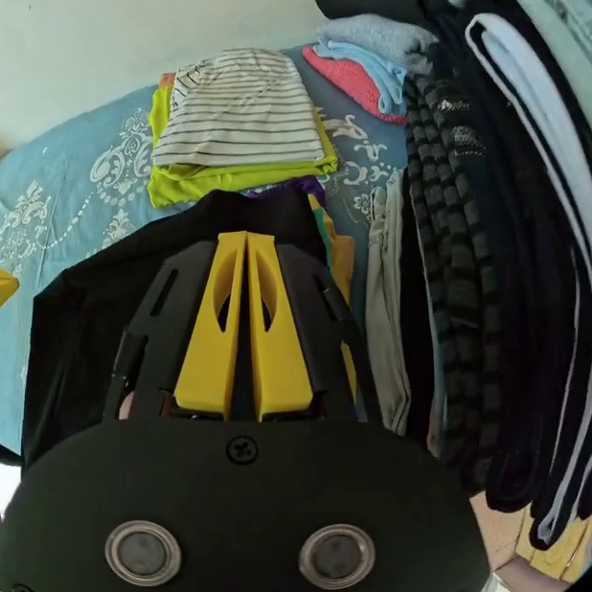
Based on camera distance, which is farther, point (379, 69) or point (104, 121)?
point (104, 121)

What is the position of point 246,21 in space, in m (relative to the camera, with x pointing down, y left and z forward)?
(-0.758, 0.098, 0.486)

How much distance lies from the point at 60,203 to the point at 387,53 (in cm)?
79.9

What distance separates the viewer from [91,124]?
55.1 centimetres

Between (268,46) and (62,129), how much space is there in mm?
768

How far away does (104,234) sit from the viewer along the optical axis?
1.424 feet

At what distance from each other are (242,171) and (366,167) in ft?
0.719

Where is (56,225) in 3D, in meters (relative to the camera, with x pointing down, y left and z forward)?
(-0.144, 0.562, 0.454)

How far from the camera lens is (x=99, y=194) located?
1.536ft

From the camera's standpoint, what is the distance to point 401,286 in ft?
1.116

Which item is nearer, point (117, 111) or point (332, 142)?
point (332, 142)

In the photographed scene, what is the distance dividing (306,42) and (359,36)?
36.7 centimetres

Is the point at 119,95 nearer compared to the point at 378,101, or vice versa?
the point at 378,101

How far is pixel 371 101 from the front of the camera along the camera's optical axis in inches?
16.93

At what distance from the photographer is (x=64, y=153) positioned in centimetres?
52.4

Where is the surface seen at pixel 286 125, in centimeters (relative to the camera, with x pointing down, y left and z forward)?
(-30.2, 0.6, 41.8)

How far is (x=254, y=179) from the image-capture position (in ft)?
1.375

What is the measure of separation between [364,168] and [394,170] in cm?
5.4

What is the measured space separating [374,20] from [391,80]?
0.135m

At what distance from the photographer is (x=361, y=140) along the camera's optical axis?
45.4 centimetres

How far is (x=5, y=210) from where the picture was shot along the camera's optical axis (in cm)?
48.7
